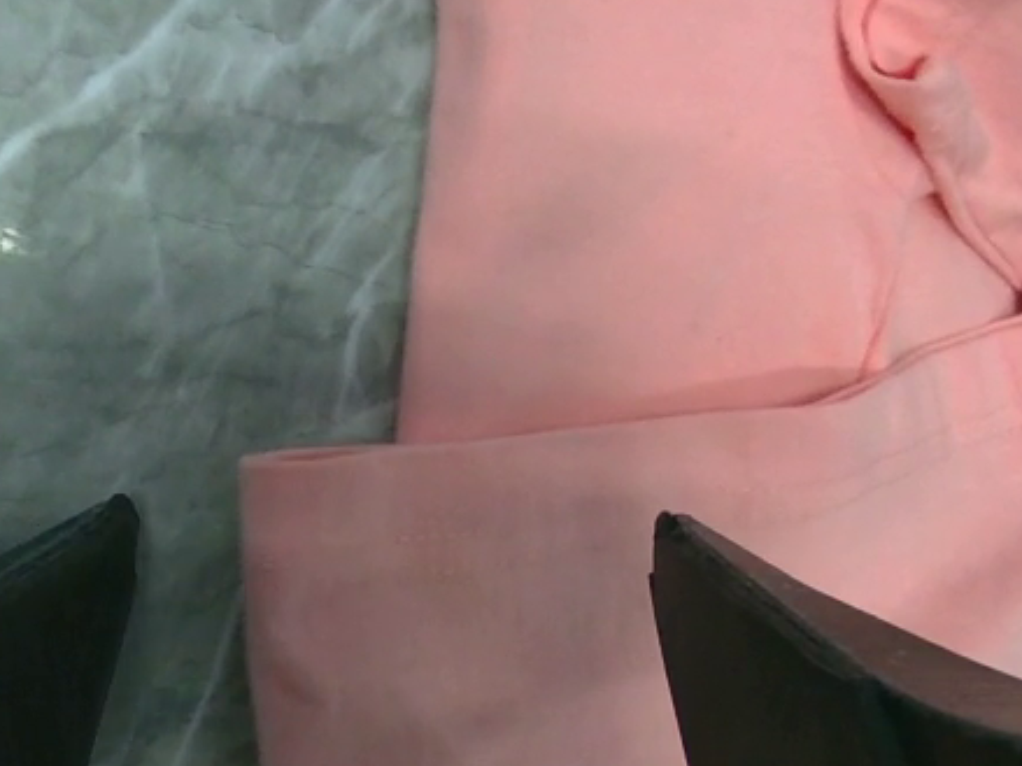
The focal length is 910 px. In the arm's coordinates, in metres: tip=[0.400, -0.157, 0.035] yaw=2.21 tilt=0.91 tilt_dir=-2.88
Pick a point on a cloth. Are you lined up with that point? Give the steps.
Cloth: pixel (795, 250)
Spot straight below the gripper: (364, 517)
Offset right in the image ≈ 0.097 m
Offset up in the image ≈ 0.052 m
Image right, in the arm's axes = (cos(yaw), sin(yaw)) = (cos(2.21), sin(2.21)) = (-0.597, 0.803)
Image up, in the arm's axes = (-sin(yaw), cos(yaw)) = (-0.803, -0.597)
Move = offset right × image right + offset up × image up = 0.097 × (-0.597, 0.803) + 0.052 × (-0.803, -0.597) = (-0.100, 0.047) m
New position = tip + move = (0.400, -0.157) + (-0.100, 0.047) = (0.300, -0.110) m
Distance to move = √((-0.100)² + 0.047²) = 0.110 m
Lined up (within 0.02 m)? 0.110 ≥ 0.02, so no
